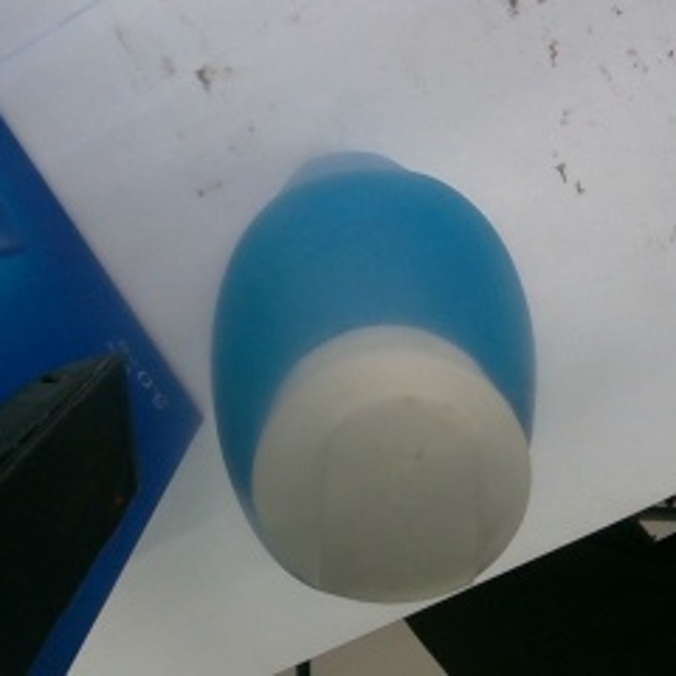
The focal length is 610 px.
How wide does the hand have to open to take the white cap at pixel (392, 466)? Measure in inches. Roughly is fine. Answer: 1
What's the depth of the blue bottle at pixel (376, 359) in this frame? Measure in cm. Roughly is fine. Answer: 7
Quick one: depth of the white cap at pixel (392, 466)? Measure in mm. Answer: 59
